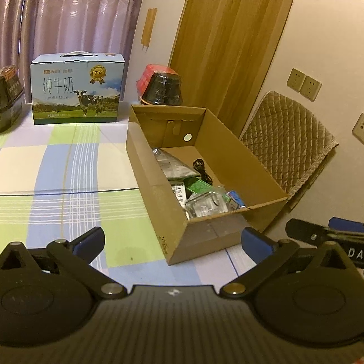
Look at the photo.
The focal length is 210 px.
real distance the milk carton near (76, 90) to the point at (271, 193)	21.7 inches.
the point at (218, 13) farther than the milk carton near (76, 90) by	4.8 inches.
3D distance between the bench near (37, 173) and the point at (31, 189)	1.9 inches.
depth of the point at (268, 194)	16.5 inches.
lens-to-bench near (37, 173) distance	15.1 inches.
